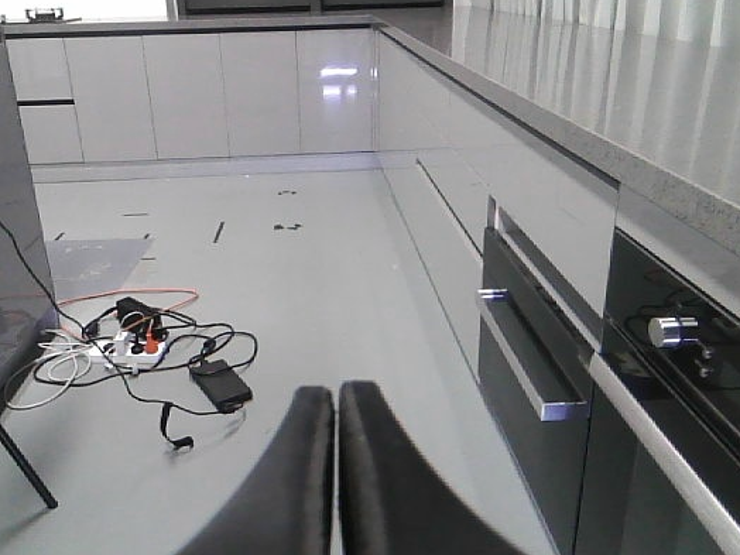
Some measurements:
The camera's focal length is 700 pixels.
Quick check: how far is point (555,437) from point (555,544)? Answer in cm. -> About 21.0 cm, straight-line.
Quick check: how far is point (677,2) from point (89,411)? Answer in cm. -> About 185.8 cm, straight-line.
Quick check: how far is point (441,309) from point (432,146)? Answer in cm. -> About 54.3 cm, straight-line.
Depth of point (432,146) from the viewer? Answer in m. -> I'd say 2.065 m.
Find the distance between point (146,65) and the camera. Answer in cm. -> 355.5 cm.
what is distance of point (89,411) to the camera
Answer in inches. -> 69.9 in.
